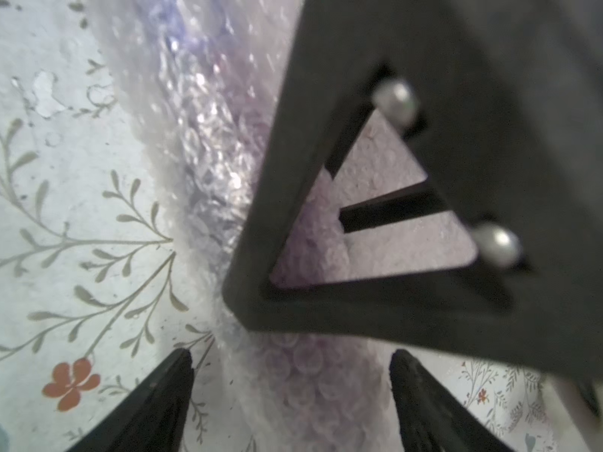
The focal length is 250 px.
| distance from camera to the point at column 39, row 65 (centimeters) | 8 |
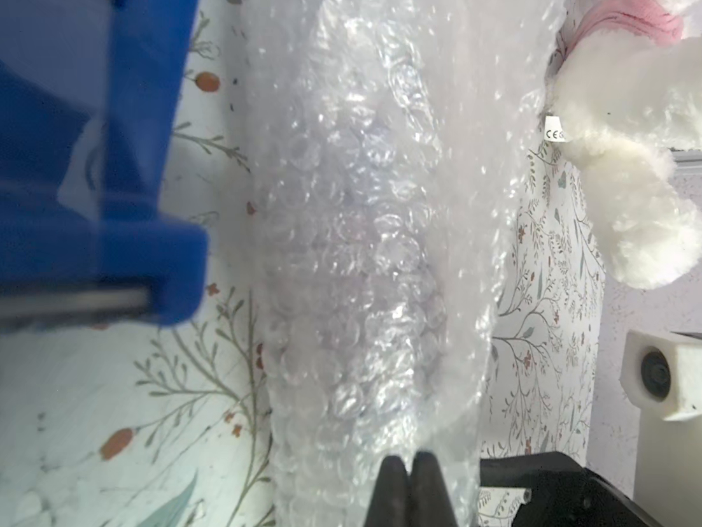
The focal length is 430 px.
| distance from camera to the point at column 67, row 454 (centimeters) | 11 |
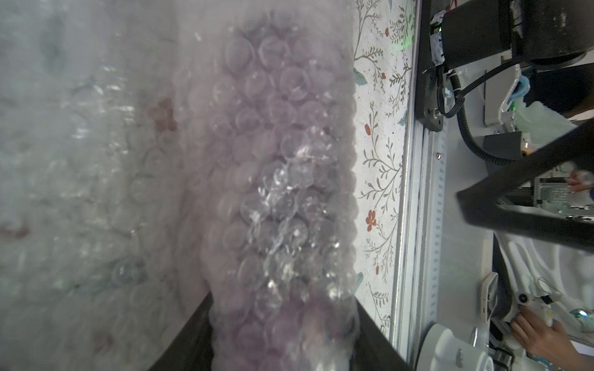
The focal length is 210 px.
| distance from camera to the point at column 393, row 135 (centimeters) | 21 |
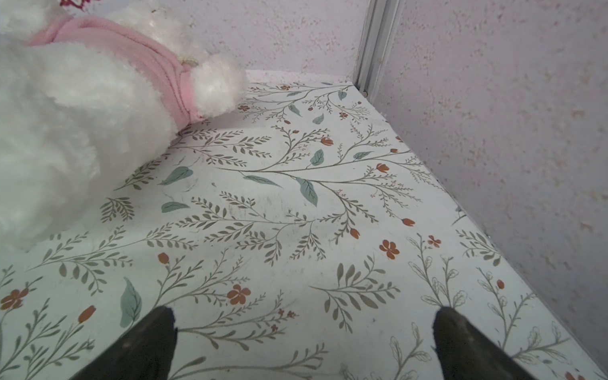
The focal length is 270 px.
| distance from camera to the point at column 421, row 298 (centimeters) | 21 |
